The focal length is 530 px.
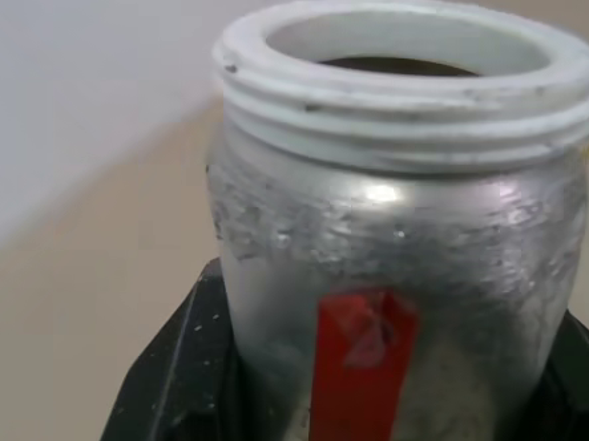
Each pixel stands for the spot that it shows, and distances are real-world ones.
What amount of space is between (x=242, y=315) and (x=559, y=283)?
1.42 inches

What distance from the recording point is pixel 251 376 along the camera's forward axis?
6.5 centimetres

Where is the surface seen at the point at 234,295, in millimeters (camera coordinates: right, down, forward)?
(-7, 9, 62)

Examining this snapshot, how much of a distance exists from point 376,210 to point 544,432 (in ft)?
0.119

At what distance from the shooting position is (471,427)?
0.199 ft

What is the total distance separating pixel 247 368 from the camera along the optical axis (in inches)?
2.56

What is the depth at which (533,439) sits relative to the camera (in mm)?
64

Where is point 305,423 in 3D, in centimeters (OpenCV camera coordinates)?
(0.1, 2.4, 6.2)

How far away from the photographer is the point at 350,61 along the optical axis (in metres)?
0.068

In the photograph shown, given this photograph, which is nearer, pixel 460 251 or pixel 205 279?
pixel 460 251

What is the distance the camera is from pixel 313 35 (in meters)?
0.065

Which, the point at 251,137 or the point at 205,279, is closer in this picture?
the point at 251,137

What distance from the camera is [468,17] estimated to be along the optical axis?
0.066 meters

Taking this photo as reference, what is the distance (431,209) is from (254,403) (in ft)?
0.112

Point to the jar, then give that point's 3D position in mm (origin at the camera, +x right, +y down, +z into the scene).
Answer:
(396, 282), at (11, 6, 54)

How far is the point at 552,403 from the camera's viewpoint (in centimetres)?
6.1

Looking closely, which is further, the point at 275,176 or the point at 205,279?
the point at 205,279
